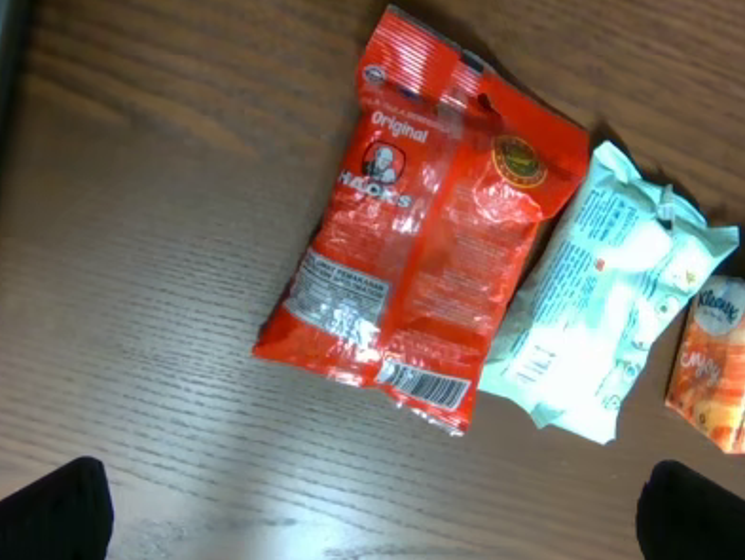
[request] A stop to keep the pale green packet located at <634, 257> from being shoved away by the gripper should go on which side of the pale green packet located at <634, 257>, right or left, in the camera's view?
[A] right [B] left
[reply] [A] right
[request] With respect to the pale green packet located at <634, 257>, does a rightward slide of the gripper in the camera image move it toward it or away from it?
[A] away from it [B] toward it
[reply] [B] toward it
